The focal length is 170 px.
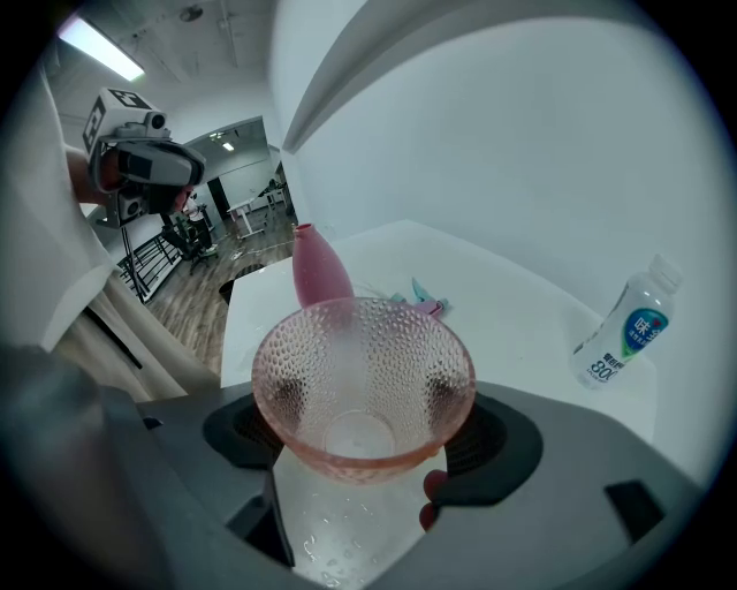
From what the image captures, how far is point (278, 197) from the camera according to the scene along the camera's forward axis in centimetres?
450.8

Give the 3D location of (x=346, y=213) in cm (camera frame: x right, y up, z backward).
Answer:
(-16.8, 63.0, -130.6)

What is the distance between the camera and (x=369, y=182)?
83.1cm

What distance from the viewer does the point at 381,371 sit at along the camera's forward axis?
0.381 ft

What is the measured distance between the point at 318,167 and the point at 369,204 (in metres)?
1.035

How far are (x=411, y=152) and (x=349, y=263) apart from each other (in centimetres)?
47.3

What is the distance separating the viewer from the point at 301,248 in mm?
202

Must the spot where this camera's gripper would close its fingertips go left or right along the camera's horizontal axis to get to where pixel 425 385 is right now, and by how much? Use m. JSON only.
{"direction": "right", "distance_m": 0.045}

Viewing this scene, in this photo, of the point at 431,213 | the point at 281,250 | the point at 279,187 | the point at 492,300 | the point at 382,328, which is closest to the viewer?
the point at 382,328

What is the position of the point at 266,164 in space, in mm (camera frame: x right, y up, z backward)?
(-2852, 3666, -3895)

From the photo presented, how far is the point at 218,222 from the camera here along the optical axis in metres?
4.141

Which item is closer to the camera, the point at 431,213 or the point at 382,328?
the point at 382,328

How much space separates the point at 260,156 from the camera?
12.240 ft

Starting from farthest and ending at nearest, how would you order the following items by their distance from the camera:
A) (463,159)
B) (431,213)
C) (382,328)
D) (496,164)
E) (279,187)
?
(279,187), (431,213), (463,159), (496,164), (382,328)

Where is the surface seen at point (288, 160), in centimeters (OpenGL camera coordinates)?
(-132.1, 222.7, -237.9)

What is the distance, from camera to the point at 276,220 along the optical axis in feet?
13.818

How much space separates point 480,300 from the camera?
0.264 meters

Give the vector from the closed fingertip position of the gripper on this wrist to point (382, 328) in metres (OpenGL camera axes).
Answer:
(0.017, 0.030, -0.005)

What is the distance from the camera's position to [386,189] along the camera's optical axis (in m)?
0.729

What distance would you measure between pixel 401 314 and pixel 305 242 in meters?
0.151

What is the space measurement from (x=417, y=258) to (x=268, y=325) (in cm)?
33.5

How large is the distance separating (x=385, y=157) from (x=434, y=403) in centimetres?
84.2

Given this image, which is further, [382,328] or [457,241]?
[457,241]

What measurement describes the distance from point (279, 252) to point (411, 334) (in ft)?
9.330

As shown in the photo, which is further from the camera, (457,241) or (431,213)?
(431,213)

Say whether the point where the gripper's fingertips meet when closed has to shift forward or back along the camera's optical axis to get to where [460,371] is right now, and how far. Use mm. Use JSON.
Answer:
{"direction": "back", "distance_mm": 22}

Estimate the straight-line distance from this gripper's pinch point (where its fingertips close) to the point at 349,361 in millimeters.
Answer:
12
